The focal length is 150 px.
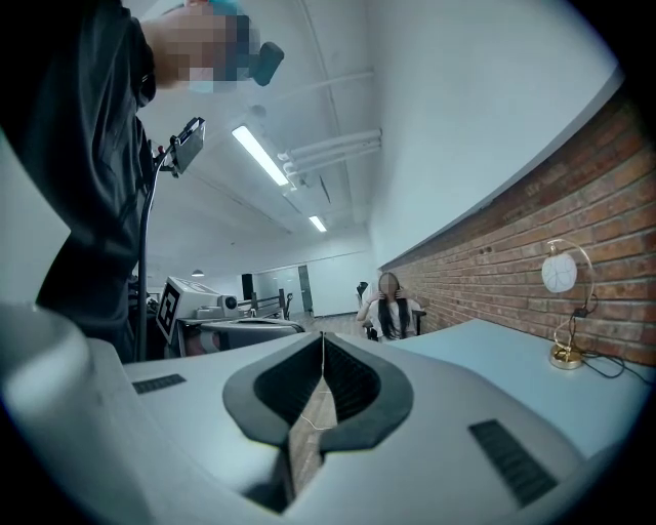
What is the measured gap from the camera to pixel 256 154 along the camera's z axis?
1702 mm

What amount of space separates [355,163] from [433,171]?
1.884m

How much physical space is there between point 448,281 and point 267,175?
10.439 ft

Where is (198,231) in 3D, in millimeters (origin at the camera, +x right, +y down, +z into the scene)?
(-3690, -756, 3750)

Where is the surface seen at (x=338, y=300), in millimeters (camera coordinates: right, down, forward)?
(457, 1421, 4875)

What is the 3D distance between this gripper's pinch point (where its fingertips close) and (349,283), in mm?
4881

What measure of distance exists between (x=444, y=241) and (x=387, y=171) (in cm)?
124.3

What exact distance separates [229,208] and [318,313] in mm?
4058

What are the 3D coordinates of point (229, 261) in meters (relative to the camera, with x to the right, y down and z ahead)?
(-3.461, 0.179, 5.084)

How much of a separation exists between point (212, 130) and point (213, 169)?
0.822 m

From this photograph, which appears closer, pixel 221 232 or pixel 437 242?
pixel 437 242

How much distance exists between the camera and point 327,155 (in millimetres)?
1844

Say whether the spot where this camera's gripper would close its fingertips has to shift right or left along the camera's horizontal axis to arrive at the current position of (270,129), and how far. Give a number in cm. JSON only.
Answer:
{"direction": "left", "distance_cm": 73.9}

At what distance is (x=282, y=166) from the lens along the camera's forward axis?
206.0cm

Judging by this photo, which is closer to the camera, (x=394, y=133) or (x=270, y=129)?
(x=394, y=133)

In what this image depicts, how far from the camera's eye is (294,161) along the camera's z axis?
1869mm

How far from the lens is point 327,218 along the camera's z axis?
4.522 metres

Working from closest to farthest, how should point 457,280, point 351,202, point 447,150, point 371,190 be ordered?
point 447,150 → point 457,280 → point 371,190 → point 351,202

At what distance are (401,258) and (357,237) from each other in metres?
2.513

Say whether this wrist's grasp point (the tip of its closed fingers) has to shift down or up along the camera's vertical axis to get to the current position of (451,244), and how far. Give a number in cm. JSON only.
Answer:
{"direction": "up", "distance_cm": 15.5}

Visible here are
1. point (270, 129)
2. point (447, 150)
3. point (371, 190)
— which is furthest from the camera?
point (371, 190)

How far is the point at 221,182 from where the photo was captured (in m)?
2.489

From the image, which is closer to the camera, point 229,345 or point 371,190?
point 229,345

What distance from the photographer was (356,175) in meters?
2.762

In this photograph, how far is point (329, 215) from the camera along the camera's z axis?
14.268ft

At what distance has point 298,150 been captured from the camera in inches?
68.09

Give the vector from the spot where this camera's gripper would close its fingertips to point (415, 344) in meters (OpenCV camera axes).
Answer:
(0.553, 0.469, 0.670)
